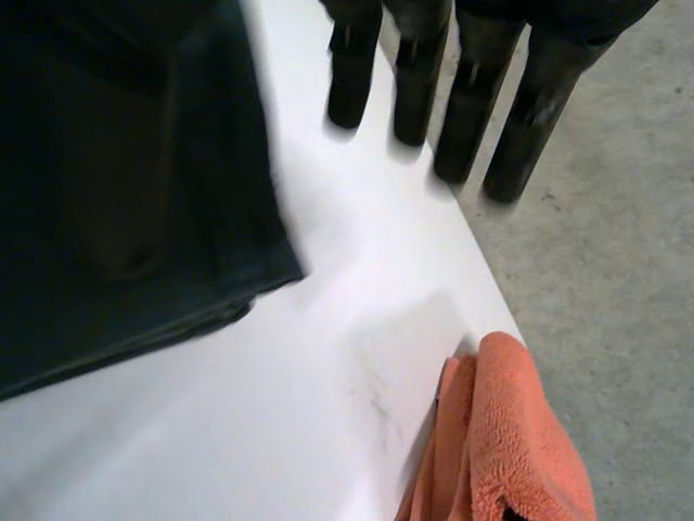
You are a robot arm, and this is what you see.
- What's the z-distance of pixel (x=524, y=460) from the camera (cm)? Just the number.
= 21
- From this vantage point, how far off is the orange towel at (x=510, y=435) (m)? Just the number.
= 0.23
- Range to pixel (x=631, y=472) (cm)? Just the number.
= 62
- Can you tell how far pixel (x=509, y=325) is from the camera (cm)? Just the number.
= 58
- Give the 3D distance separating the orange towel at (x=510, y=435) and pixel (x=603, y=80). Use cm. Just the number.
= 43
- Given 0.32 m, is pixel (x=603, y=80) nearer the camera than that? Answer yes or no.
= No
